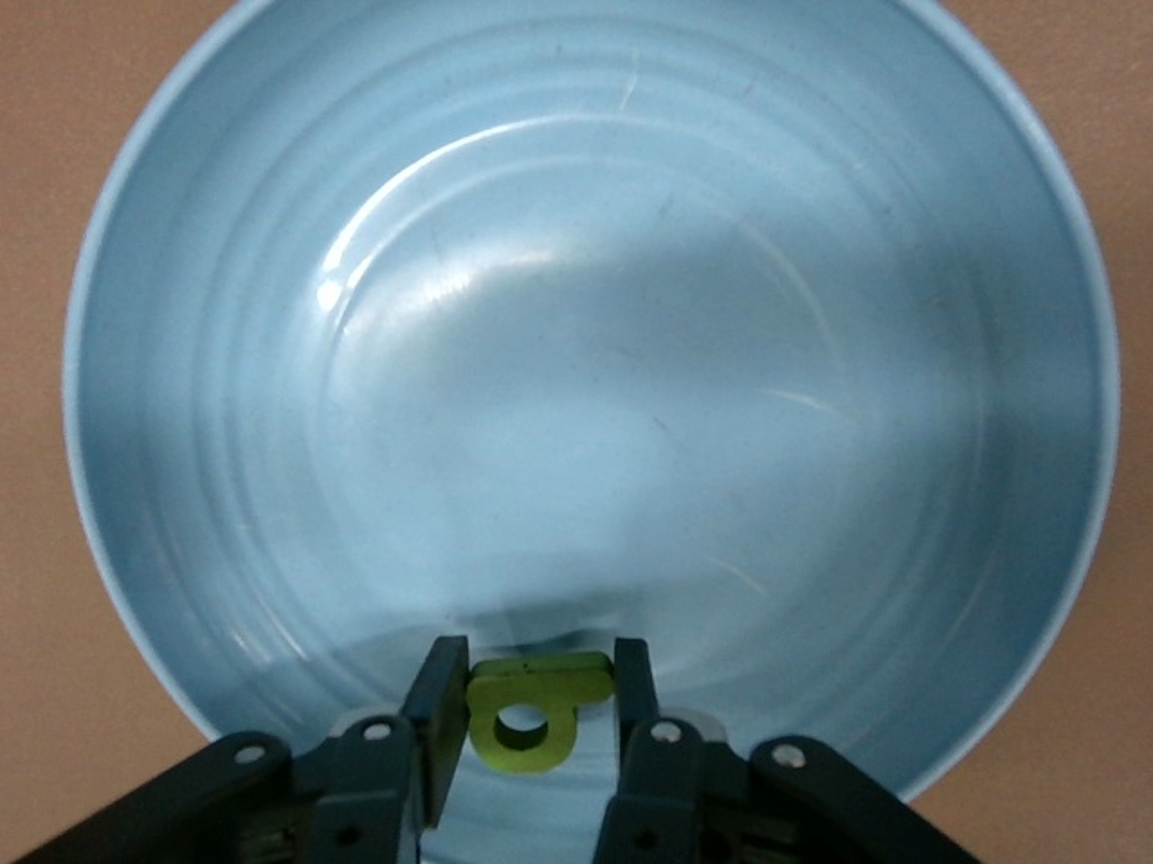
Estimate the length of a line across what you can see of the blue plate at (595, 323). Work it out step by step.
True size: about 19.4 cm
Edge pixels: (67, 399), (1116, 399)
Size in pixels = 1116 - 67 = 1049 px
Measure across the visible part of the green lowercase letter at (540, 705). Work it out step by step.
True size: about 2.7 cm
Edge pixels: (538, 654), (544, 773)
Size in pixels = sqrt((544 - 538)^2 + (773 - 654)^2) = 119 px
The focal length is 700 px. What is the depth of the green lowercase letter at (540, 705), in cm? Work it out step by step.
Depth = focal length * true size / size in pixels = 700 * 2.7 / 119 = 15.9 cm
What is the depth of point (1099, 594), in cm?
16.1
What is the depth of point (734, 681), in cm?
16.3
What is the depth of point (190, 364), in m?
0.145
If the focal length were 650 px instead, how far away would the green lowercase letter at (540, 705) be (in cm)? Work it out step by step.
Depth = focal length * true size / size in pixels = 650 * 2.7 / 119 = 14.7 cm
